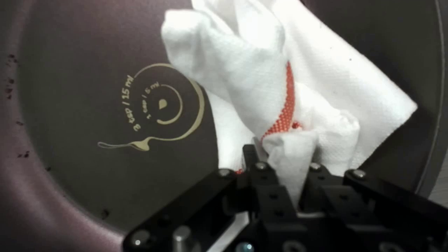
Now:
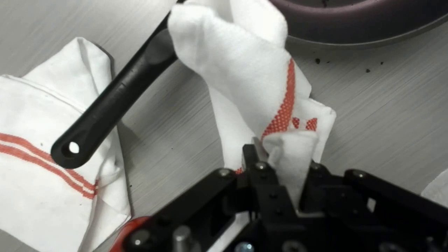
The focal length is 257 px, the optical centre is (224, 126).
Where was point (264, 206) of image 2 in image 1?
on the gripper
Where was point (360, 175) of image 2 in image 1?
on the gripper
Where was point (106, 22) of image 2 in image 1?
out of view
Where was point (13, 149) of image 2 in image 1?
out of view
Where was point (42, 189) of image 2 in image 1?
out of view
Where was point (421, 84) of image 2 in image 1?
out of view
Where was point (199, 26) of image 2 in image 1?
moved
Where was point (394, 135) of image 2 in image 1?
out of view
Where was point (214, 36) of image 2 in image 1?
moved
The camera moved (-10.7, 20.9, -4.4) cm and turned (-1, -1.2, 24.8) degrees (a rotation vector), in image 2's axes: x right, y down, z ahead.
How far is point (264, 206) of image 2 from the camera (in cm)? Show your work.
In image 1: it moves with the camera, so can't triangulate
Depth ≈ 9.0 cm
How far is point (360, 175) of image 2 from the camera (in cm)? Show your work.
In image 1: it moves with the camera, so can't triangulate
Depth ≈ 11.9 cm
